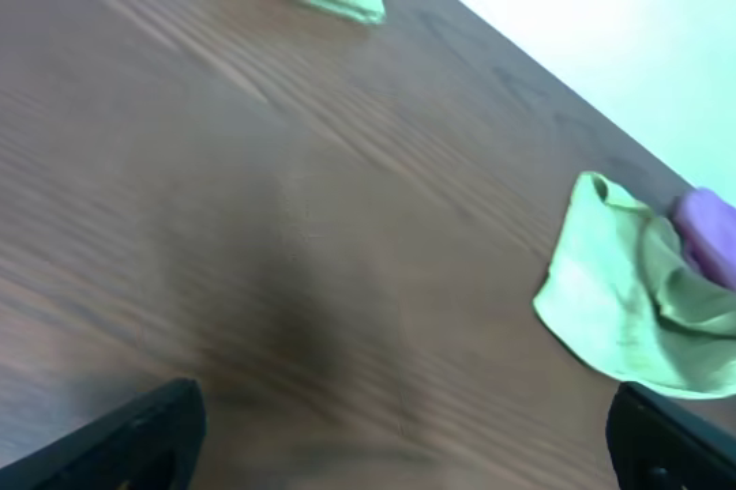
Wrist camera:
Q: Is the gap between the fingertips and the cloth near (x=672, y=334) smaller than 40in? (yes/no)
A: yes
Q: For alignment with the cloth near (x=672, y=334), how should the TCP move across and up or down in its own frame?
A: right by 9.9in, down by 7.1in
